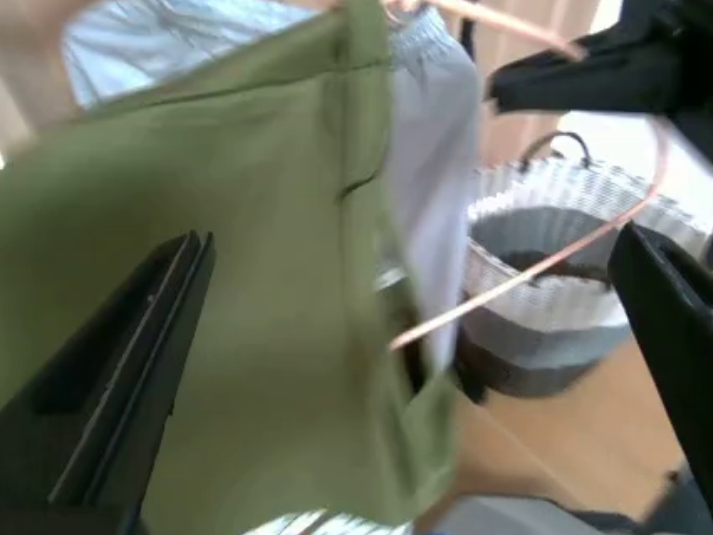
Operator: Looking at this photo, what's the depth of the spot at x=582, y=228?
Robot: 124.2 cm.
Operator: Please give distance of the spot at x=274, y=79 from the spot at x=361, y=66.
Robot: 2.9 cm.
Operator: For this image, is the camera closer to the spot at x=361, y=66 or not, when compared with the spot at x=588, y=381?
Robot: Yep.
